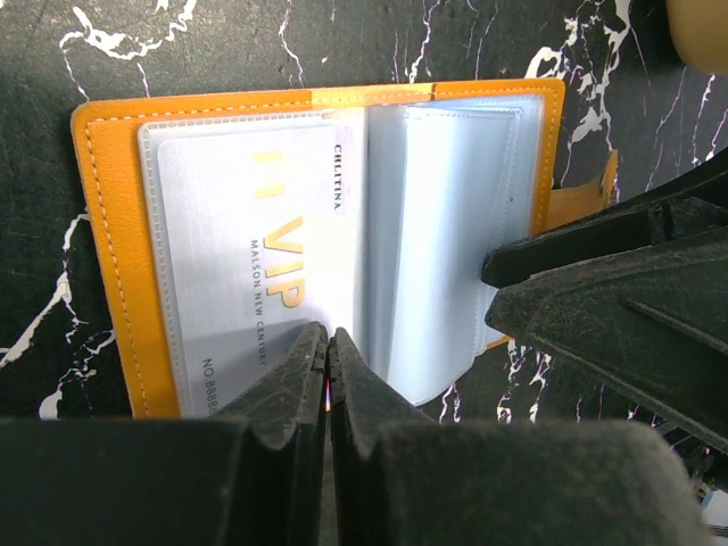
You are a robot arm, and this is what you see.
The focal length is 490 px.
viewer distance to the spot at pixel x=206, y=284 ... 12.3 cm
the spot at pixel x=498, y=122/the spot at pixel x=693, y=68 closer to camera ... The spot at pixel x=498, y=122
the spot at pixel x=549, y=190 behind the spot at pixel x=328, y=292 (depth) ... 4.5 cm
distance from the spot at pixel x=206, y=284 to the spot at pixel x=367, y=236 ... 5.0 cm
